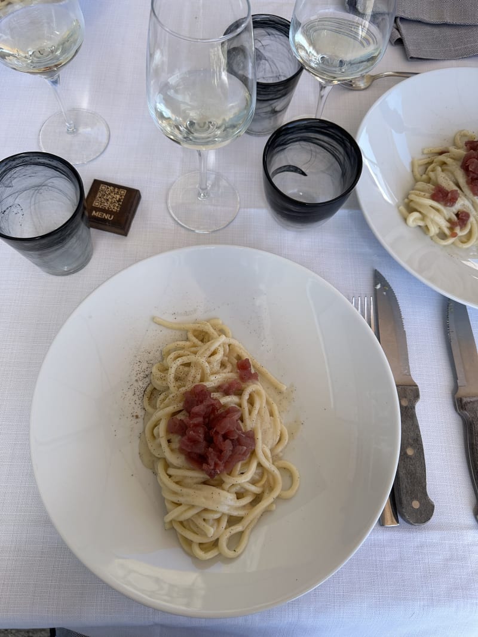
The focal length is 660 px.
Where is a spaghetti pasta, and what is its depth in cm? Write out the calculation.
Pixel: (214, 437)
Edge pixels: (201, 321), (229, 556)
Apparent size = sqrt((229 - 201)^2 + (556 - 321)^2) = 237 px
Physical size ≈ 18.2 cm
Distance = focal length * physical size / apparent size = 660 * 18.2 / 237 = 50.7 cm
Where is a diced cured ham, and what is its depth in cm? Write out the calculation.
Pixel: (211, 433)
Edge pixels: (184, 394), (235, 465)
Apparent size = sqrt((235 - 184)^2 + (465 - 394)^2) = 87 px
Physical size ≈ 6.4 cm
Distance = focal length * physical size / apparent size = 660 * 6.4 / 87 = 48.6 cm
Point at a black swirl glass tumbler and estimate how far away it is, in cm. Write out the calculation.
Pixel: (272, 72)
Edge pixels: (270, 132), (275, 16)
Apparent size = sqrt((275 - 270)^2 + (132 - 16)^2) = 116 px
Physical size ≈ 11.0 cm
Distance = focal length * physical size / apparent size = 660 * 11.0 / 116 = 62.6 cm
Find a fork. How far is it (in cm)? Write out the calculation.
Pixel: (369, 317)
Edge pixels: (363, 294), (392, 525)
Apparent size = sqrt((392 - 363)^2 + (525 - 294)^2) = 233 px
Physical size ≈ 20.4 cm
Distance = focal length * physical size / apparent size = 660 * 20.4 / 233 = 57.8 cm
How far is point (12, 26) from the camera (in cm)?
54.0
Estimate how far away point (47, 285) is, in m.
0.576
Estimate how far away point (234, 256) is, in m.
0.539
